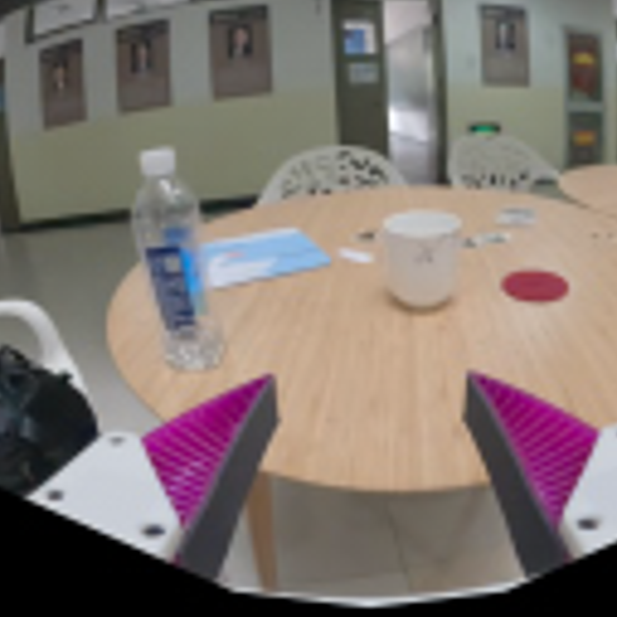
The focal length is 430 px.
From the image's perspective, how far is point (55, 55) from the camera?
332.0 centimetres

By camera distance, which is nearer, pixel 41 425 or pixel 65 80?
pixel 41 425

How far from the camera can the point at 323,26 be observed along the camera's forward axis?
11.297 feet

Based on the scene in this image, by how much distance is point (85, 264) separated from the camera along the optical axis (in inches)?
124.42

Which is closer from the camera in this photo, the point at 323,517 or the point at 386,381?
the point at 386,381

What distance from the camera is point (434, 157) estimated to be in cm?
420.4

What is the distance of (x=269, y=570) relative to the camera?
82.4cm

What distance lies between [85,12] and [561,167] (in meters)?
5.846

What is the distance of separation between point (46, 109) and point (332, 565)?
478.7 cm

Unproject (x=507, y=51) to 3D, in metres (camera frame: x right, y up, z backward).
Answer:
(2.126, 2.735, -3.613)

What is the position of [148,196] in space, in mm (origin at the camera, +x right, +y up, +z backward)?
(-144, 92, -349)

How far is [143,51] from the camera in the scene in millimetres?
3440

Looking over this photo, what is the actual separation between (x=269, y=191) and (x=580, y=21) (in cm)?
476.4

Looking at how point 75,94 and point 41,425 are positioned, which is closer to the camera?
point 41,425

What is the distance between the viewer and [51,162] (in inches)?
153.55

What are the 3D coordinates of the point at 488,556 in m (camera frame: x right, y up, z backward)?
(0.437, -0.704, -0.925)

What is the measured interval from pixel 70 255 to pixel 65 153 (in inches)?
53.11

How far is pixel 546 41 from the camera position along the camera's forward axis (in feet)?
11.630

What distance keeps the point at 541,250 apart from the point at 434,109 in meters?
4.025

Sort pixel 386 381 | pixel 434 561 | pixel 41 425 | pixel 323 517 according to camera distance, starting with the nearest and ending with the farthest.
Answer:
pixel 386 381
pixel 41 425
pixel 434 561
pixel 323 517

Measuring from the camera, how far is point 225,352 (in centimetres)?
45.5

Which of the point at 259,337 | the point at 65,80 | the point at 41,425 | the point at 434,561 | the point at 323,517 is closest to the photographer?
the point at 259,337

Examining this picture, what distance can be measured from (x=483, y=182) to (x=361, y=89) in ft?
8.357
